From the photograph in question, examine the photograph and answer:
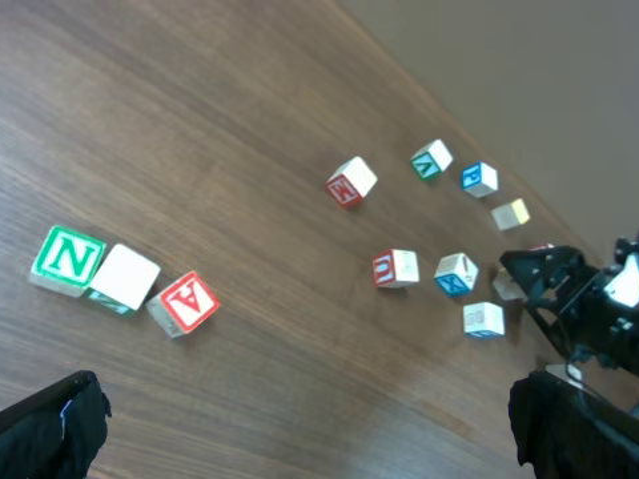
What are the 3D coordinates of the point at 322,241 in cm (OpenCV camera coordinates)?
(0.3, 0.2, 38.7)

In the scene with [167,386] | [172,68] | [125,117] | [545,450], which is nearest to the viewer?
[545,450]

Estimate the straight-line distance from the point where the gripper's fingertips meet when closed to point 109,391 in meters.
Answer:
0.214

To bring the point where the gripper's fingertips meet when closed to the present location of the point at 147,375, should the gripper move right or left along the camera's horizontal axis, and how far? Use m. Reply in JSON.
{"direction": "left", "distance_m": 0.108}

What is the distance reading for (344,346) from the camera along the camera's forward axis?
1.210ft

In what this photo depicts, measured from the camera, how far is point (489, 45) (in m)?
0.488

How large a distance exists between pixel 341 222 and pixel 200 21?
0.216 m

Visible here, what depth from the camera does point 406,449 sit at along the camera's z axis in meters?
0.378

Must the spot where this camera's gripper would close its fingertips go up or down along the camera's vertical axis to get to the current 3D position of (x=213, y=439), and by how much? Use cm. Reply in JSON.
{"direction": "down", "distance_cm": 10.0}

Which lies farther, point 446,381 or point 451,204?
point 451,204

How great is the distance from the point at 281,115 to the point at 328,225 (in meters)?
0.111

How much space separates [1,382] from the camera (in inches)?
9.03

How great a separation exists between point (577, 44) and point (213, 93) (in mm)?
386

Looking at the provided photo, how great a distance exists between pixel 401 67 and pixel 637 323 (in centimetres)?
37.3

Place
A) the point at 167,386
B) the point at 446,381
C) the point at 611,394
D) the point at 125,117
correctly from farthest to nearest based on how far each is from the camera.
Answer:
the point at 611,394, the point at 446,381, the point at 125,117, the point at 167,386

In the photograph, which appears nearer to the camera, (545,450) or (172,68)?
(545,450)

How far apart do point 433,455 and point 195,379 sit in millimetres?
239

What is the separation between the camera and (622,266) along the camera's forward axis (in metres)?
0.441

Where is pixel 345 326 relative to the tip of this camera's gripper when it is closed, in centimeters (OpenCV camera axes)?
(2.4, 4.2, 28.1)

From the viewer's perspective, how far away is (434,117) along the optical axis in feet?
1.789

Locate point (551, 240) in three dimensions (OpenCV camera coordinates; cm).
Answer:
(34.5, 0.1, 64.2)

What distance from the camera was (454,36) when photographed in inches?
19.31

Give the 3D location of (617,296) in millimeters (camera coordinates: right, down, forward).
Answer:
(293, 56, 424)

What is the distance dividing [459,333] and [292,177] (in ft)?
0.810

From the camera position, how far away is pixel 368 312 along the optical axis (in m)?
0.396

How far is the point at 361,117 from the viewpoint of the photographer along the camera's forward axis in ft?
1.523

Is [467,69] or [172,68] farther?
[467,69]
